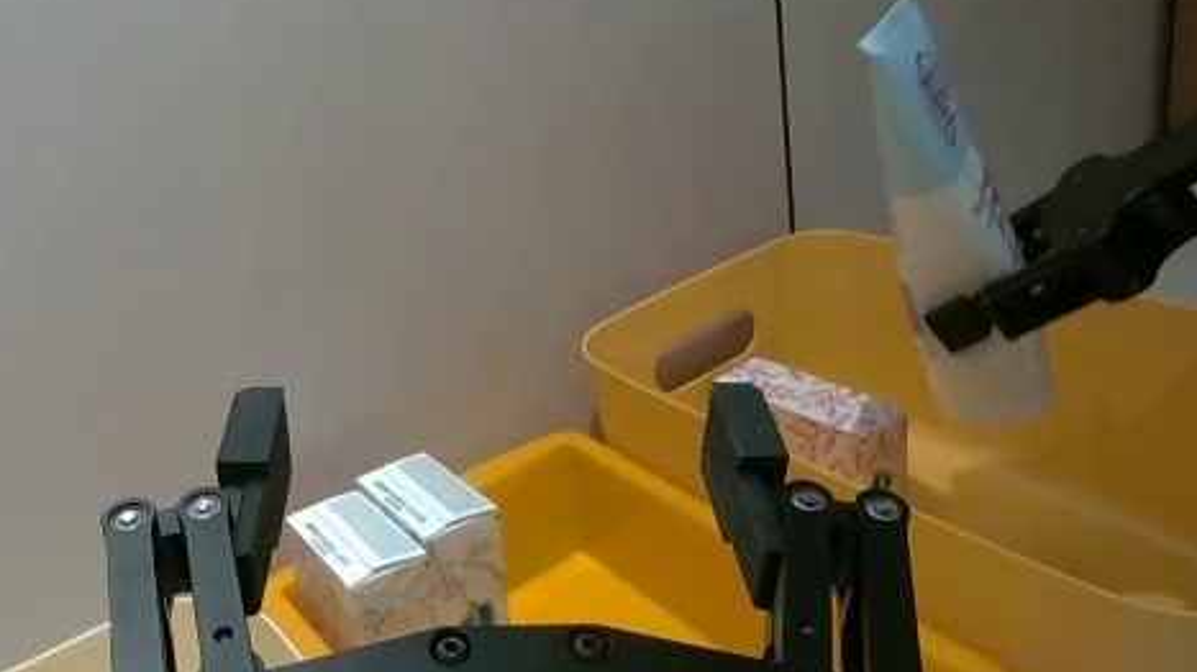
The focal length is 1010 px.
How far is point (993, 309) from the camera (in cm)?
37.4
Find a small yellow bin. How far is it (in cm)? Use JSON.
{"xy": [611, 547], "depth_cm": 50.6}
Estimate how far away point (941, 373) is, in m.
0.411
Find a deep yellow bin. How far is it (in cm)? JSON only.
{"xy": [1100, 542], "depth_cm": 48.8}
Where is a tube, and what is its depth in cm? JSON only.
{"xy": [954, 229], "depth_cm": 38.4}
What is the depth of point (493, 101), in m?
0.475
